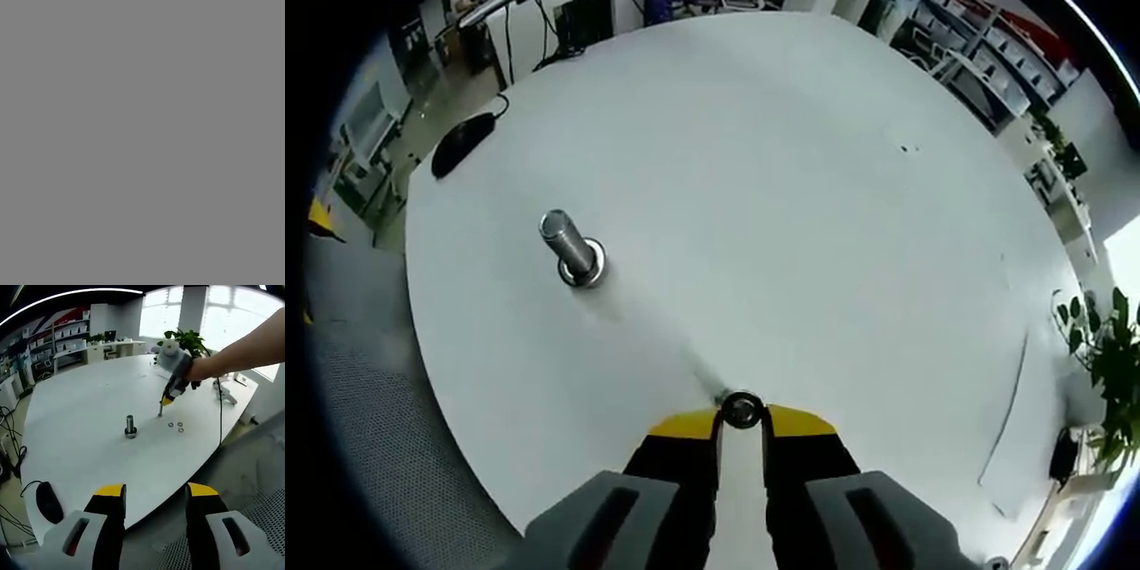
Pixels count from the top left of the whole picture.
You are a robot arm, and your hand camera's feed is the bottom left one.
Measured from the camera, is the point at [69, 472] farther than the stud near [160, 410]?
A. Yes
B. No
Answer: B
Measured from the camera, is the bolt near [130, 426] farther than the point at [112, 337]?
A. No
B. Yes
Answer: A
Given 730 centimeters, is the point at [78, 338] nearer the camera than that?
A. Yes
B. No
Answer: A
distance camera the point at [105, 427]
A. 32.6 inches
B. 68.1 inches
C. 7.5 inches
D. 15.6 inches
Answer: D
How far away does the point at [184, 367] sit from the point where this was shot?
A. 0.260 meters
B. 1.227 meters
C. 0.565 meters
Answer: A
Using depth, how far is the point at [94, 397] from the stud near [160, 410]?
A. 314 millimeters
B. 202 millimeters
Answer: A
